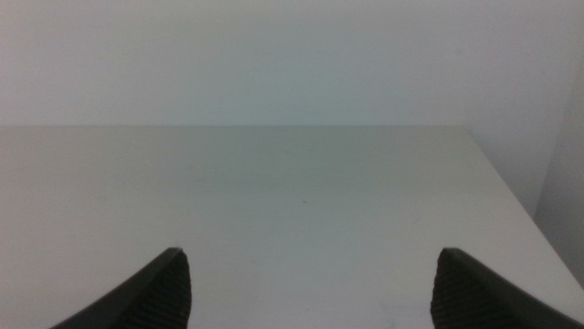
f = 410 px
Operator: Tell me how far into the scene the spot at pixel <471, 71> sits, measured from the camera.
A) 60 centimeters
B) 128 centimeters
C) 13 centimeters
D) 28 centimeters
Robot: A
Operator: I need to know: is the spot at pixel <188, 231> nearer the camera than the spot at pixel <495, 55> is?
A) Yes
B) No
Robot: A
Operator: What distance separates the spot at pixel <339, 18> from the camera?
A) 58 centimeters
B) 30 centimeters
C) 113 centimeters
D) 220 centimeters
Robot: A
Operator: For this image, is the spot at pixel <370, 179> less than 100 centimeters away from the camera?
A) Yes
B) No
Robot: A
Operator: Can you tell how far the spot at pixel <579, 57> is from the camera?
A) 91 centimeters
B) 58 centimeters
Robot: B
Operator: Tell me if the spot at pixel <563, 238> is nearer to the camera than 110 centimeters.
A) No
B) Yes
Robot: B
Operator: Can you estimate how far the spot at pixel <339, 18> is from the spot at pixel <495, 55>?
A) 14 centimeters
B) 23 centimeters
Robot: B
